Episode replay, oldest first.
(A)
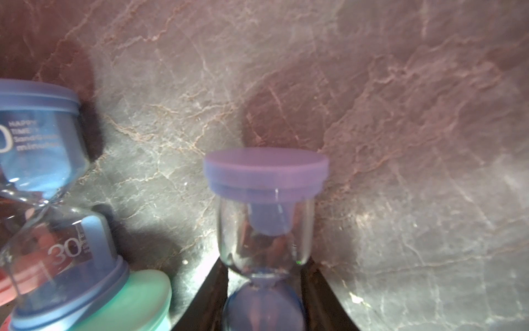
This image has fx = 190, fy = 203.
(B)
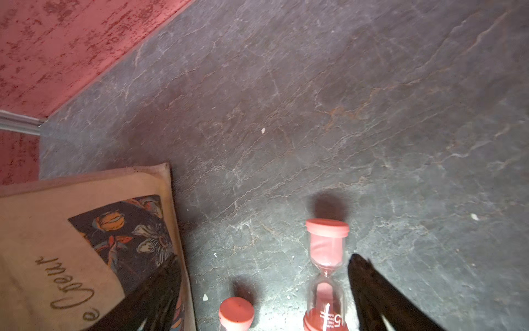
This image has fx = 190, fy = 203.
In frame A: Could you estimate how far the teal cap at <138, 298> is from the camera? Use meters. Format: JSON {"value_m": 0.095}
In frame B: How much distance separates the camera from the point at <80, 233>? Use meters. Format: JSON {"value_m": 0.193}
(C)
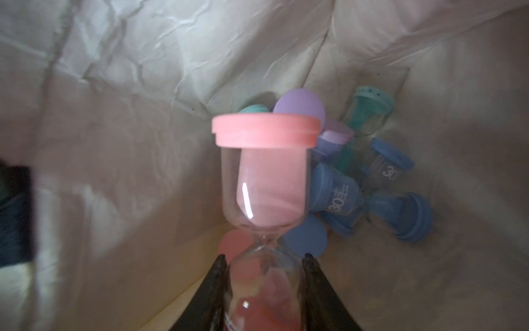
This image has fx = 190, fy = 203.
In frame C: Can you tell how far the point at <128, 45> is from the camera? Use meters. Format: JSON {"value_m": 0.102}
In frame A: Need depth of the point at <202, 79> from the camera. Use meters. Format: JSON {"value_m": 0.089}
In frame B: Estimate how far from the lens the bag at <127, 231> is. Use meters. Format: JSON {"value_m": 0.222}
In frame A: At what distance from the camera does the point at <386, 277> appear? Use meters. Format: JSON {"value_m": 0.091}
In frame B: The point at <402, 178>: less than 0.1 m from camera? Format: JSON {"value": false}
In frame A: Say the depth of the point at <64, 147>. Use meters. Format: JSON {"value_m": 0.086}
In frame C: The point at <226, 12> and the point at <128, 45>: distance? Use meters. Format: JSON {"value_m": 0.057}
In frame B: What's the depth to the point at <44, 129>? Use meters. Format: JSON {"value_m": 0.533}
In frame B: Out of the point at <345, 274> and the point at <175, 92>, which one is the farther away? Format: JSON {"value": "point at <175, 92>"}
